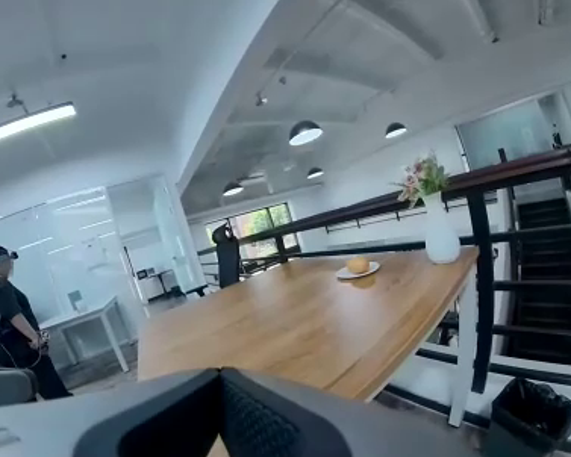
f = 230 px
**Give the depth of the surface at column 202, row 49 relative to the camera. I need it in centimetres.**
That's 174.5 cm.

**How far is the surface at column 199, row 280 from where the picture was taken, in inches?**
132.0 in, roughly.

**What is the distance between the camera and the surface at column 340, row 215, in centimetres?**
About 125.3 cm from the camera.

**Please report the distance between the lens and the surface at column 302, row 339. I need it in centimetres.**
The depth is 47.9 cm.

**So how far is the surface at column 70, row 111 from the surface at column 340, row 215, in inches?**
It comes to 109.5 in.

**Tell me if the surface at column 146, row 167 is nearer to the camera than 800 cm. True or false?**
True

